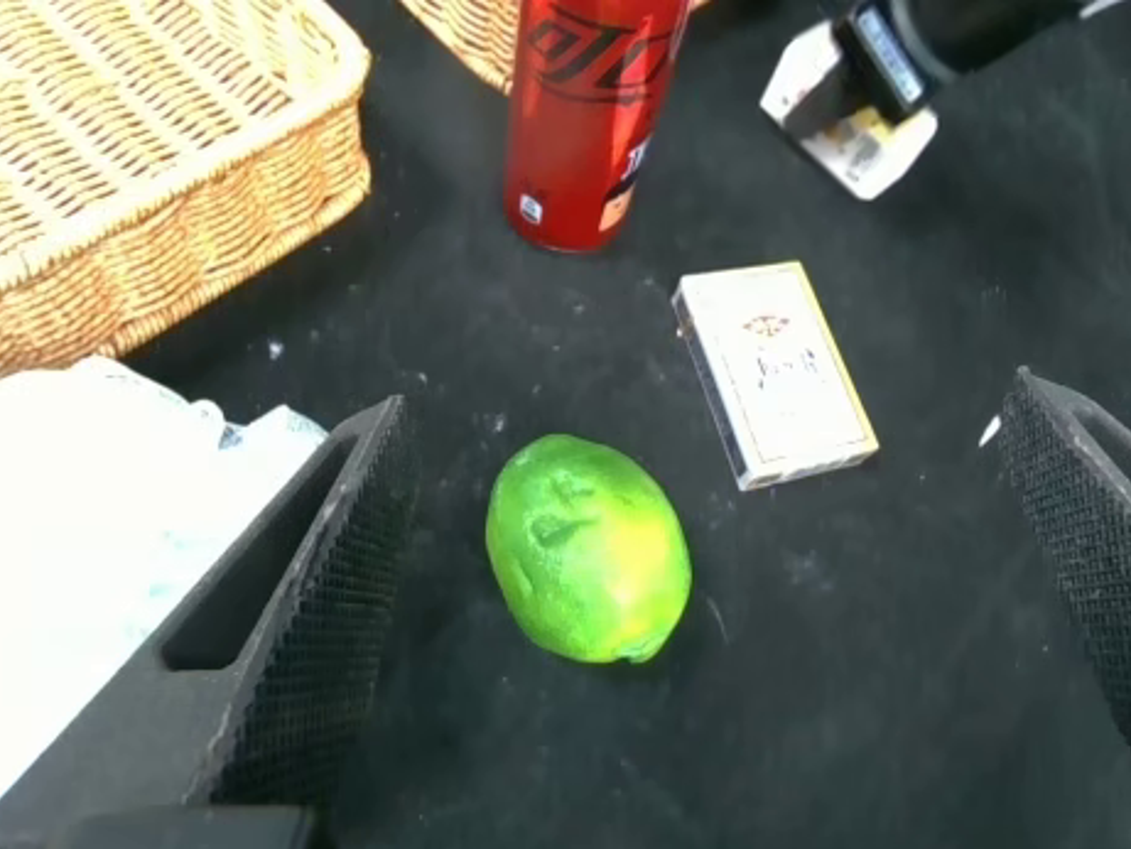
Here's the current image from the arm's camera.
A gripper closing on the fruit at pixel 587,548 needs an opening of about 6.7 centimetres.
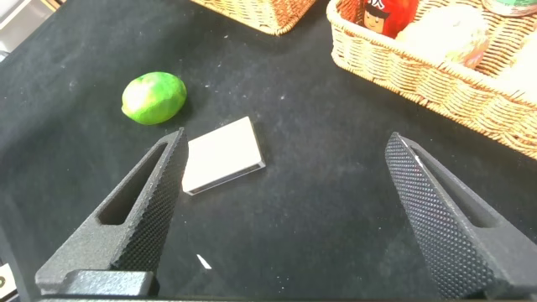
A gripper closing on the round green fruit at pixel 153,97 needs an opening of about 8.0 centimetres.
